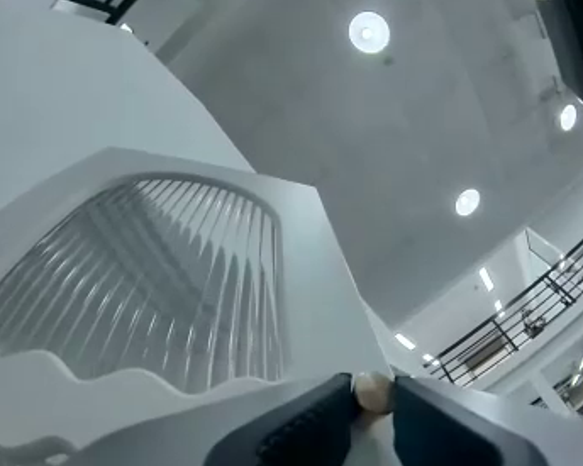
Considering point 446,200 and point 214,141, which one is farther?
point 446,200

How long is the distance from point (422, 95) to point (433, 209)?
7.495ft

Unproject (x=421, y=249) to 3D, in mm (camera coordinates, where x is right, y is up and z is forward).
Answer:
(2892, -363, 5255)

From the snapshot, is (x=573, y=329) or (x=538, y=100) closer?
(x=573, y=329)

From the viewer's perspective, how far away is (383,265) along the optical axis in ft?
18.075

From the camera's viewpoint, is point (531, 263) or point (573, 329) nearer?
point (573, 329)

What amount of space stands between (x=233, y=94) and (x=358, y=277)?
4385 mm

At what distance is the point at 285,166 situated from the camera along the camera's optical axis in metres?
4.563

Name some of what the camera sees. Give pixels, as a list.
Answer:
- knob (370, 395)

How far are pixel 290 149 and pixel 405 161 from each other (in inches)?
82.97

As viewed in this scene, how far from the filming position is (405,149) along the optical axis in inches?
167.89

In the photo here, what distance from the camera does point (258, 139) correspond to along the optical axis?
4331 mm

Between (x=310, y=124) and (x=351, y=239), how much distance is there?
7.912 feet

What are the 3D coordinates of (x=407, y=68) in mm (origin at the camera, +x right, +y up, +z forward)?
(1739, 2780, 3570)

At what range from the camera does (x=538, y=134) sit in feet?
12.232

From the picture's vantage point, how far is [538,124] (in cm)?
362.6

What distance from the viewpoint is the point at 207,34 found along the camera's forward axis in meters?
3.442

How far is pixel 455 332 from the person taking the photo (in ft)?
20.557
